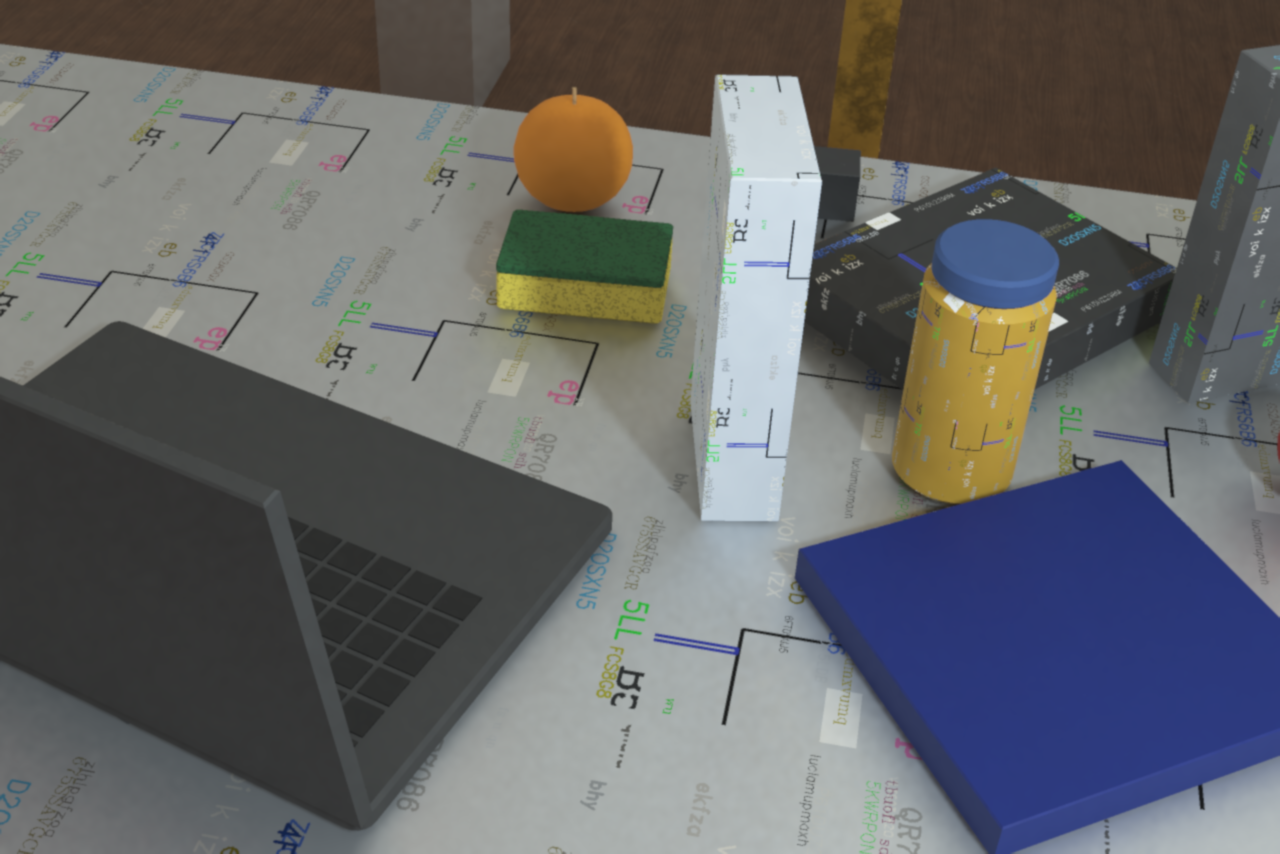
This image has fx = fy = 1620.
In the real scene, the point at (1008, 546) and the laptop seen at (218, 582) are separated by 37.7 centimetres, point to point.
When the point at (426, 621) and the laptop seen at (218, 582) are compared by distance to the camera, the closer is the laptop seen at (218, 582).
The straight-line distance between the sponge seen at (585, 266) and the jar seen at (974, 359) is 25.0 centimetres.
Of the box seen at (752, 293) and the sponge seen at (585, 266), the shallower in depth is the box.
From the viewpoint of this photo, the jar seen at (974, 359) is 74.3 centimetres away.
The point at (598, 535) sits 76.2 centimetres from the camera.
